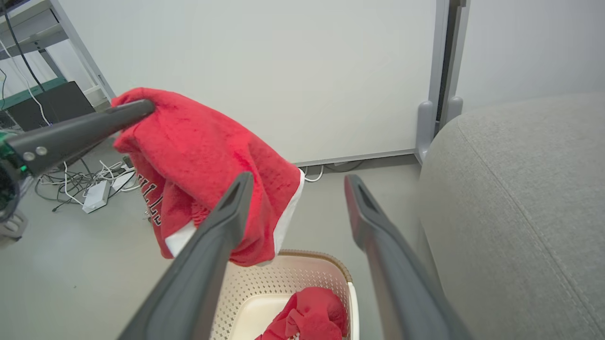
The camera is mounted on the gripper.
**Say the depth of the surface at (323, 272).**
~0.459 metres

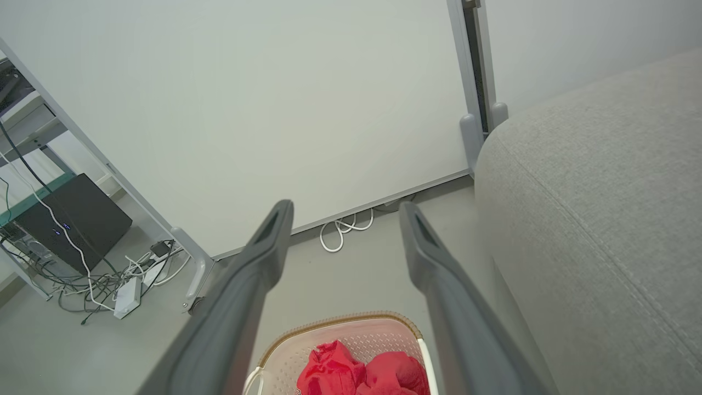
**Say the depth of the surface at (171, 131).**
~0.694 metres

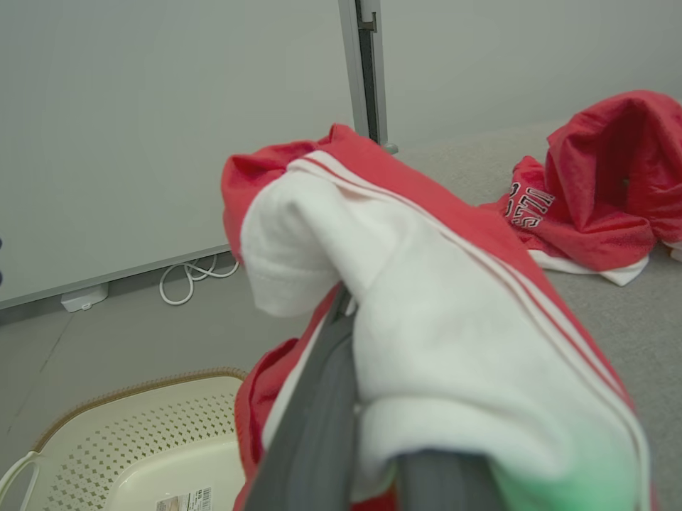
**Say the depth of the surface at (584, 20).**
~0.677 metres

